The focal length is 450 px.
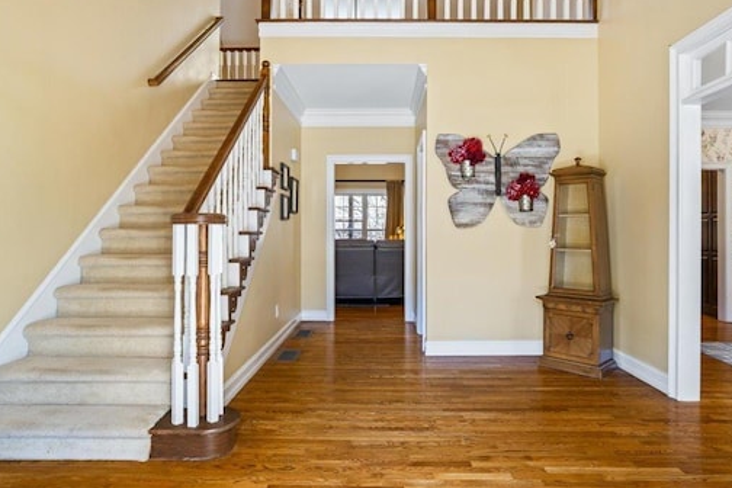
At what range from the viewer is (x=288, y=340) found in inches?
187

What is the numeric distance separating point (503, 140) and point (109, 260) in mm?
3379

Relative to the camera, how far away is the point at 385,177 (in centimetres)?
1155

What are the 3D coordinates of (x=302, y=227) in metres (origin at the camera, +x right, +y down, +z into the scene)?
(-0.81, -0.22, 5.72)

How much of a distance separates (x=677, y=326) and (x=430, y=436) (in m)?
1.89

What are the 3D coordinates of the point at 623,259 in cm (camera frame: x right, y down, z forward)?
(210, 12, 362)

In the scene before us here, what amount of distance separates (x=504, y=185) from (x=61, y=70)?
3546 mm

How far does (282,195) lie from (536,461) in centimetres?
327

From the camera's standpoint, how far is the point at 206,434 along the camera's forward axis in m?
2.30

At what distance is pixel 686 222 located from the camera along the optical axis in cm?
297

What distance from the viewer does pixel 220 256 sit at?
91.9 inches

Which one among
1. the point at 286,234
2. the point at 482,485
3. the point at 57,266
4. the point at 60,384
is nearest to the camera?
the point at 482,485

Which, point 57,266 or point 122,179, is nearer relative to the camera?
point 57,266

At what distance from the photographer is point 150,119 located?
13.3 ft

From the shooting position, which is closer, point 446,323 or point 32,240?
point 32,240

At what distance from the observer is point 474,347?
4.14 metres

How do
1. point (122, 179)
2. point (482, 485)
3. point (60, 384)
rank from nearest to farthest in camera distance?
point (482, 485) → point (60, 384) → point (122, 179)

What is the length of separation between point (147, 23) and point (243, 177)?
1.93 m

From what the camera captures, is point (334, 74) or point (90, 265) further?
point (334, 74)

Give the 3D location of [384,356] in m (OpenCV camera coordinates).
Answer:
(0.17, 1.03, 4.14)

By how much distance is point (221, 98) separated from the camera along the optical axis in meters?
5.25

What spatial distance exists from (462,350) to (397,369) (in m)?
0.74

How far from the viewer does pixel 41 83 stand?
282cm
